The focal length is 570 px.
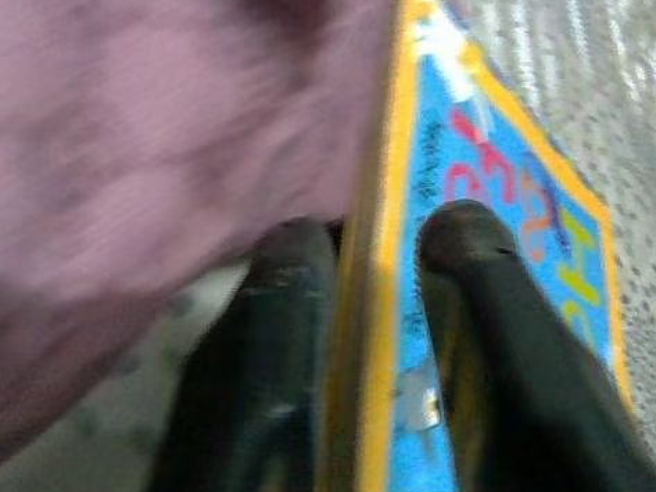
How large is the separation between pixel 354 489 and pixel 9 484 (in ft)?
0.20

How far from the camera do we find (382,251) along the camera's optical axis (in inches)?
5.22

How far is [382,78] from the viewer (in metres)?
0.15

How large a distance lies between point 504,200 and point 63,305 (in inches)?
5.89

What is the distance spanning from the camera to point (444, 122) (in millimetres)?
171

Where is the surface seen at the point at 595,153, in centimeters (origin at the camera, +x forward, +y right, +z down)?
(28.7, 13.9, -4.8)

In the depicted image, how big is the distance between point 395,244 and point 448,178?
4.0 cm

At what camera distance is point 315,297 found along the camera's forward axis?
2.96 inches

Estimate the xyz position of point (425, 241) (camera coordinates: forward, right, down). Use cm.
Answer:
(9.0, 1.5, -0.1)

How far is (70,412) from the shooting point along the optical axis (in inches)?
3.64

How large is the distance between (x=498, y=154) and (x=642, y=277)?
0.13 m

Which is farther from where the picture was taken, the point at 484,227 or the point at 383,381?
the point at 383,381

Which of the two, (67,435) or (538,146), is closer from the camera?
(67,435)

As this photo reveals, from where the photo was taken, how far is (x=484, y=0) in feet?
0.87

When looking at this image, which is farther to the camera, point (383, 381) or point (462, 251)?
point (383, 381)

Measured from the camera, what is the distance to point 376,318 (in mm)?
127

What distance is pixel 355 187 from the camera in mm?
140

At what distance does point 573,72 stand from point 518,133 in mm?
121

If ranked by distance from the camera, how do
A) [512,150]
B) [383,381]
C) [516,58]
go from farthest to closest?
[516,58] > [512,150] > [383,381]

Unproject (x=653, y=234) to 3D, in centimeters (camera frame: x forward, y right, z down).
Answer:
(29.9, 17.5, -0.6)

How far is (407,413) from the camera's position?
0.417 feet

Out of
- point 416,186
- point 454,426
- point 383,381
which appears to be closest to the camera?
point 454,426

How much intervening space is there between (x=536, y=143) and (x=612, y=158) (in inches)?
3.74
